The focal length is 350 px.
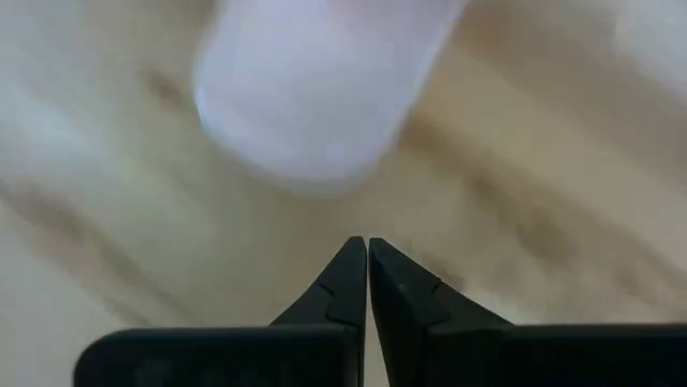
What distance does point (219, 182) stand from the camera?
0.15 meters

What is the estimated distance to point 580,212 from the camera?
15.8cm

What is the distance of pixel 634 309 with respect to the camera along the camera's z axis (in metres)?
0.16

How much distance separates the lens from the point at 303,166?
0.15m

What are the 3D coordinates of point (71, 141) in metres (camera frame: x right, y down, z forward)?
(-0.114, -0.022, 0.145)

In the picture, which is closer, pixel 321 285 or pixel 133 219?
pixel 321 285

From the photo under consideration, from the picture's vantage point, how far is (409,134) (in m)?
0.16

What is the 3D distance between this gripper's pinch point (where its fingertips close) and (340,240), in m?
0.04

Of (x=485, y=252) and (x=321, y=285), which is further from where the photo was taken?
(x=485, y=252)

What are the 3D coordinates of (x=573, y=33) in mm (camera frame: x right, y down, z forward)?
(111, -76, 165)

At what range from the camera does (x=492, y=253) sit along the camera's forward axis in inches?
6.05

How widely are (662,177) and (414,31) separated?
135 millimetres

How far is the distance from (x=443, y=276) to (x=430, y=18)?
11.7 cm

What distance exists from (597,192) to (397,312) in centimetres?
13.7

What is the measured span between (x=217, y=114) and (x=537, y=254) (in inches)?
6.05

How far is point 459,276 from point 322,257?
6.0 centimetres

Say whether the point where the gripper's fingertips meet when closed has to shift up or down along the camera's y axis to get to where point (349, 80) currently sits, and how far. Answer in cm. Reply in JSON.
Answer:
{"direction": "up", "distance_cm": 6.9}

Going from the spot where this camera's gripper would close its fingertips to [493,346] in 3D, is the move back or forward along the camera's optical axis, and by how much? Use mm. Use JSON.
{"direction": "back", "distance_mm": 68}

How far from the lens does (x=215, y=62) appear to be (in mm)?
153

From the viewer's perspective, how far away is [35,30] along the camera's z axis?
149 mm

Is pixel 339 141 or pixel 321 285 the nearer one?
pixel 321 285

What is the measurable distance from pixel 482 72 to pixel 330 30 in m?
0.07

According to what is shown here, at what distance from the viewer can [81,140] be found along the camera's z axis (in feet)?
0.48

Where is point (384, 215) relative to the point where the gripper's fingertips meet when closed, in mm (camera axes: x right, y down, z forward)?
(8, -9, 43)

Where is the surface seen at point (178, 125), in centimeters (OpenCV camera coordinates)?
(-7.0, -2.9, 14.9)
